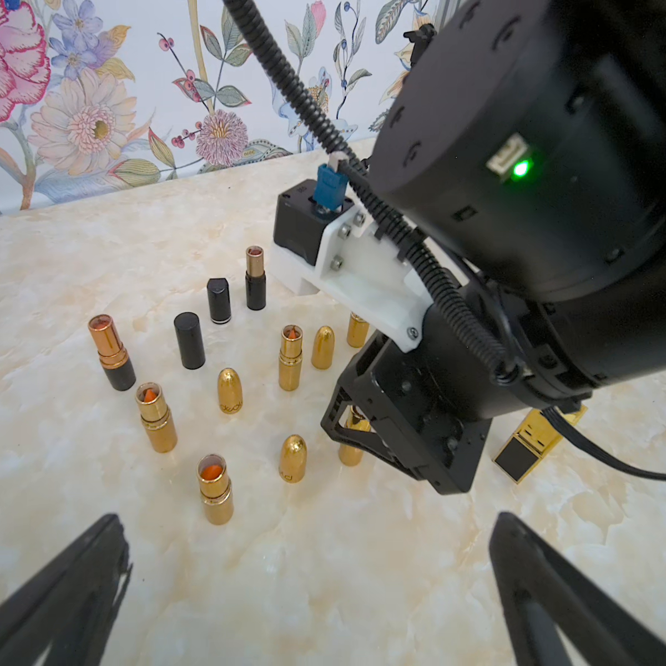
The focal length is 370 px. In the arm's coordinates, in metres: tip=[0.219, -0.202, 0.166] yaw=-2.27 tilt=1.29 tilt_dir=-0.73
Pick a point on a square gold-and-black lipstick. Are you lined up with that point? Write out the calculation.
Square gold-and-black lipstick: pixel (522, 453)
Spot straight below the gripper: (284, 650)
Offset right in the picture ≈ 0.165 m
Offset up in the picture ≈ 0.101 m
Picture right, in the arm's axes = (cos(yaw), sin(yaw)) = (cos(-2.27), sin(-2.27)) = (-0.644, -0.765)
Picture up, in the arm's axes = (-sin(yaw), cos(yaw)) = (0.765, -0.644)
Move = offset right · picture right + offset up · picture up = 0.165 · (-0.644, -0.765) + 0.101 · (0.765, -0.644) = (-0.029, -0.191) m
Goal = tip + move = (0.219, -0.202) + (-0.029, -0.191) = (0.190, -0.393) m
Length of the move = √((-0.029)² + (-0.191)²) = 0.193 m
Lined up (within 0.02 m)? 0.193 ≥ 0.02, so no
